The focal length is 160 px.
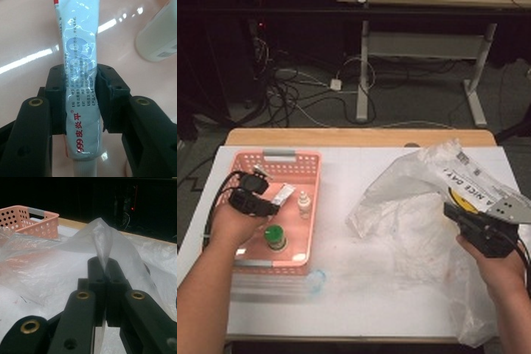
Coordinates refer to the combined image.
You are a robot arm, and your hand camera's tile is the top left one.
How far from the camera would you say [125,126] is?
0.275ft

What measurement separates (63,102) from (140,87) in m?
0.08

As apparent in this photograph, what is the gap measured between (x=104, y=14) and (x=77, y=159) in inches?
4.60

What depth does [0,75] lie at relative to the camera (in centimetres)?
12.1

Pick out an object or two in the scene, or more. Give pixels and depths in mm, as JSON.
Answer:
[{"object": "ointment tube", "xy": [80, 74], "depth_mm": 97}]

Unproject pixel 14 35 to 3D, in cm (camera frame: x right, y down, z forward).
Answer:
(-6.1, -4.4, 12.6)

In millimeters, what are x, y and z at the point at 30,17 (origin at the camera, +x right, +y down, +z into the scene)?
(-49, -60, 130)

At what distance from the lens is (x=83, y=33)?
95 millimetres

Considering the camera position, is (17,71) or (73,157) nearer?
(73,157)

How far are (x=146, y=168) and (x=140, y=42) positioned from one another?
3.76 inches

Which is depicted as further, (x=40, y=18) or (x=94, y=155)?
(x=40, y=18)

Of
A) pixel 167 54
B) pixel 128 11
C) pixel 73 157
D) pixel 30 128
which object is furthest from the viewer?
pixel 128 11

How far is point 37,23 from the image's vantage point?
13.0 centimetres

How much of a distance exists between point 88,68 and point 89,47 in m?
0.01

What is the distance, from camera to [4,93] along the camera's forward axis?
0.12 metres

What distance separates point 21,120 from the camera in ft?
0.21

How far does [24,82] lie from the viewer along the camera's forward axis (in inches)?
4.85

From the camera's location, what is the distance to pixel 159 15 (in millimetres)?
105
